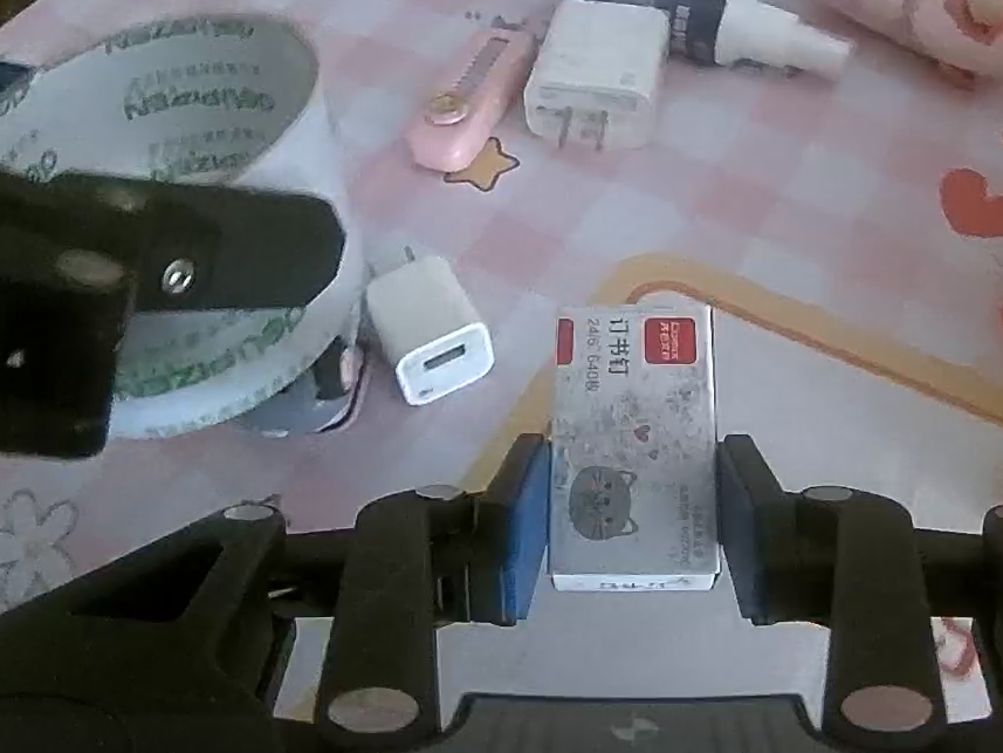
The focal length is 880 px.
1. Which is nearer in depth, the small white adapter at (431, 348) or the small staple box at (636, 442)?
The small staple box.
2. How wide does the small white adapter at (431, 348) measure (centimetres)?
2.8 cm.
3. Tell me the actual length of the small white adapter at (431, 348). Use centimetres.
3.9 cm.
